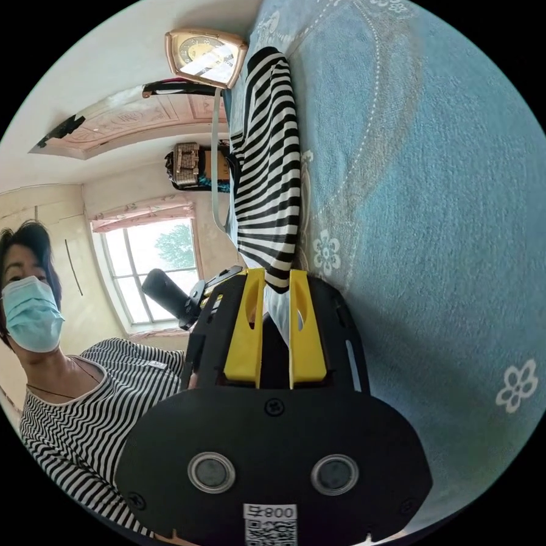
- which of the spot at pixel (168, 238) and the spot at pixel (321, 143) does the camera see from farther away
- the spot at pixel (168, 238)
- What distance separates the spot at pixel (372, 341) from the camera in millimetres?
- about 111 mm
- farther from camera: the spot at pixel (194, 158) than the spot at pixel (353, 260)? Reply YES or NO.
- YES
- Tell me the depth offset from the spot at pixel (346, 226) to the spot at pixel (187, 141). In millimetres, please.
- about 1611 mm
